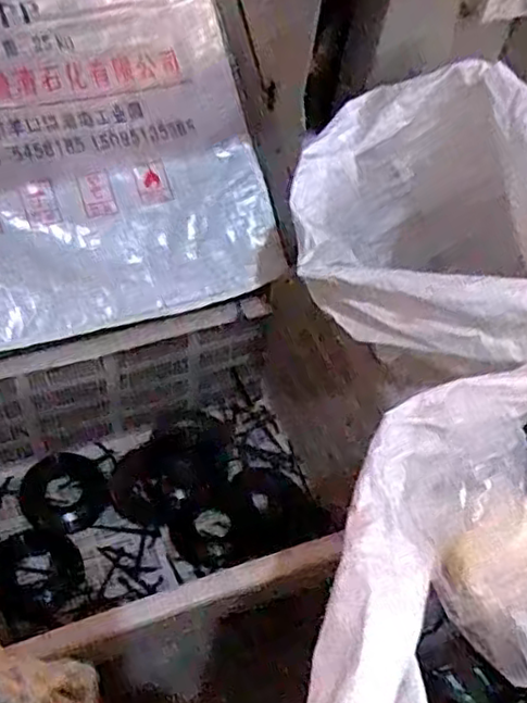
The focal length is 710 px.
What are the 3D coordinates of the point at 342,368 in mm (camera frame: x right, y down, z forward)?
(119, 30, 1092)

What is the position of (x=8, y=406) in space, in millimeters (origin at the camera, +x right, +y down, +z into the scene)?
(-351, 77, 948)

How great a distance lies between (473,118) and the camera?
86.6cm

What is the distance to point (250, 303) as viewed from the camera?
3.329 ft

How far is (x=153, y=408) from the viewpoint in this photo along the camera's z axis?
3.509 ft

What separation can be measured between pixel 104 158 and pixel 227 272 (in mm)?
220

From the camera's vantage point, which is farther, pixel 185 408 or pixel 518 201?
pixel 185 408

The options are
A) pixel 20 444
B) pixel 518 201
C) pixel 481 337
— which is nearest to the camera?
pixel 481 337

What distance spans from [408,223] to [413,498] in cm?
56.2

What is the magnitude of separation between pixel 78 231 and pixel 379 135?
39.8 cm

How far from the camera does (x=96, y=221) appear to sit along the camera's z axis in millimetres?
963

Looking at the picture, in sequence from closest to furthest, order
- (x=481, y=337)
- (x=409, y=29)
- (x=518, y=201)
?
(x=481, y=337) < (x=518, y=201) < (x=409, y=29)

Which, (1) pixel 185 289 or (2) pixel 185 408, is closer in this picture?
(1) pixel 185 289

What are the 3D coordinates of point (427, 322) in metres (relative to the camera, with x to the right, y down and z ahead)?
(0.165, -0.027, 0.743)

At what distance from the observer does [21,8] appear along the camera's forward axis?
2.945 ft

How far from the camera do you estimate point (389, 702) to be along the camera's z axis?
16.56 inches

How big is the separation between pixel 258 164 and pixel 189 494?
0.477 m

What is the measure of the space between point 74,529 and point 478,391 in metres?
0.665

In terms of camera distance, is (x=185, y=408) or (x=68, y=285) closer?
(x=68, y=285)

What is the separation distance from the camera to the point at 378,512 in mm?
506

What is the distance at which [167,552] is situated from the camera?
3.242 feet

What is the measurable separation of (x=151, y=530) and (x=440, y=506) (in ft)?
1.922

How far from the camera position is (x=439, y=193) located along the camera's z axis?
3.219 ft
